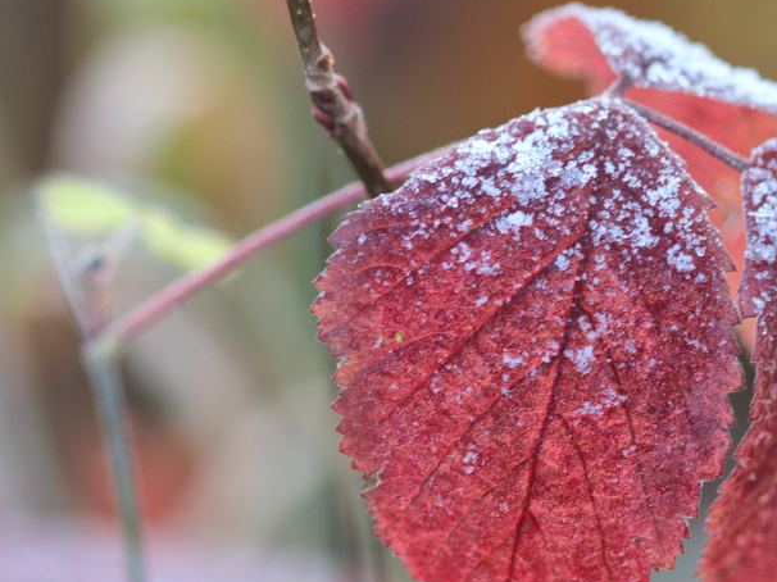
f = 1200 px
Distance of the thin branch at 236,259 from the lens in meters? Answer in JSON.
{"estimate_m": 0.105}
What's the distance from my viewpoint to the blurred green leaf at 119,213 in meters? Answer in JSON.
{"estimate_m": 0.129}
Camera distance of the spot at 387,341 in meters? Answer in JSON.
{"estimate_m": 0.087}
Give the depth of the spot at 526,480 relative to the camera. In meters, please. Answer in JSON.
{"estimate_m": 0.088}
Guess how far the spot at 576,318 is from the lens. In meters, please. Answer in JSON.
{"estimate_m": 0.088}
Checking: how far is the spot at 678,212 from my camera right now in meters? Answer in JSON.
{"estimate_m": 0.089}
